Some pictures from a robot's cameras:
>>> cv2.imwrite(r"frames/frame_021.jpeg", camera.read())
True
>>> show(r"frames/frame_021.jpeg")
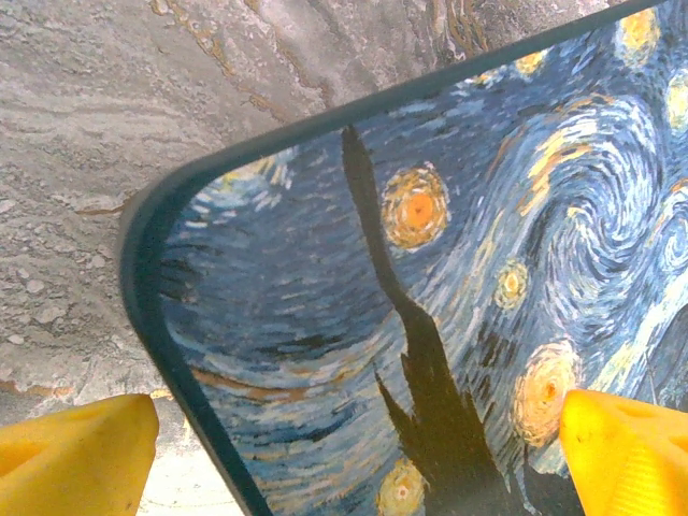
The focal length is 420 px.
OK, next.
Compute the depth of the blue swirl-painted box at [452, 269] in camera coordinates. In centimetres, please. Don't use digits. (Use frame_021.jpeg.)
Seven centimetres.
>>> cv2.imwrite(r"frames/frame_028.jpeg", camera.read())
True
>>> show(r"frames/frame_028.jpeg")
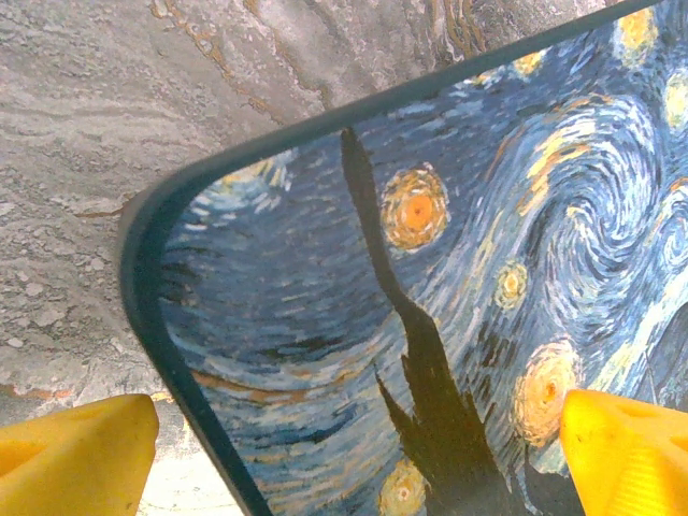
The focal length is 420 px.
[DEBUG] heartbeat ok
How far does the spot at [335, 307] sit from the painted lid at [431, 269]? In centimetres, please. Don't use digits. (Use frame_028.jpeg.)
Two centimetres.
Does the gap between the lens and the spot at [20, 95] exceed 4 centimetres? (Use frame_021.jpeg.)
Yes.
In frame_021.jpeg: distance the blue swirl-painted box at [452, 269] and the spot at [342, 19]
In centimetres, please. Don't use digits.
Ten centimetres.
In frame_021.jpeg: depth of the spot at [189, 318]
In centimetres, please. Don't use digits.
Five centimetres.
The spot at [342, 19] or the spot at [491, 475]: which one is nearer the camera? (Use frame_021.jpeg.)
The spot at [491, 475].
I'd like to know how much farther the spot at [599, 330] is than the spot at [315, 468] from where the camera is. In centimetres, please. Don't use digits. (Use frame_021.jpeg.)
Four centimetres.
